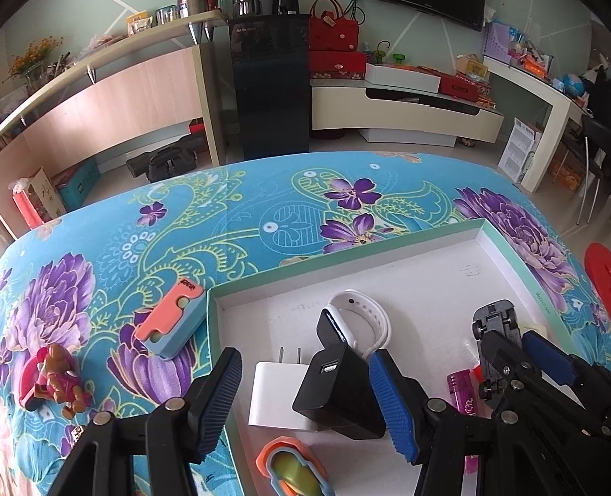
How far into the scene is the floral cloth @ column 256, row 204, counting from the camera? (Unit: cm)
29.4
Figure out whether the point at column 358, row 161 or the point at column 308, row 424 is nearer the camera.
point at column 308, row 424
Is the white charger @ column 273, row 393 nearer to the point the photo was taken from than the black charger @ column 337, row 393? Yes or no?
No
